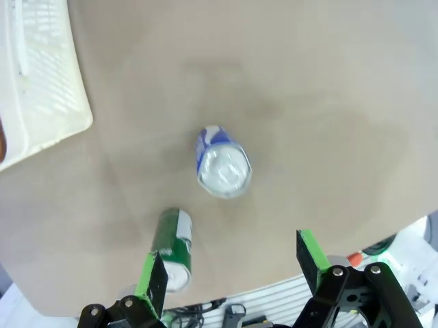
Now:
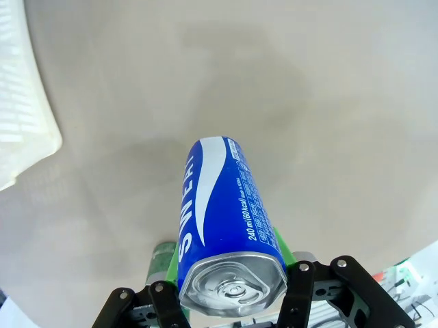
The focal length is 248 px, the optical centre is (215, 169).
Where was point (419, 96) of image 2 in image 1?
[376, 94]
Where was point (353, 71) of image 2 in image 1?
[315, 74]
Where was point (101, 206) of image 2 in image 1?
[118, 176]
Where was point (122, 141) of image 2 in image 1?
[141, 123]
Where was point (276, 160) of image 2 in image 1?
[256, 142]
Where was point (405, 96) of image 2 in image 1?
[362, 93]
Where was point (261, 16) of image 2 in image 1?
[245, 35]
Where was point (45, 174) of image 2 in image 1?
[73, 149]
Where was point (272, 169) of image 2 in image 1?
[253, 148]
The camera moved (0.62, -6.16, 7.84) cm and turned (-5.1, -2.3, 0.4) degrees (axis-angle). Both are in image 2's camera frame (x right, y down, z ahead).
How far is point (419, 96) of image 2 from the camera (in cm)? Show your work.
In image 1: (376, 94)
Lens distortion: too large to triangulate
Estimated depth ≈ 25.5 cm
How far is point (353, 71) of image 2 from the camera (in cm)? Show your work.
In image 1: (315, 74)
Lens distortion: too large to triangulate
Estimated depth ≈ 23.7 cm
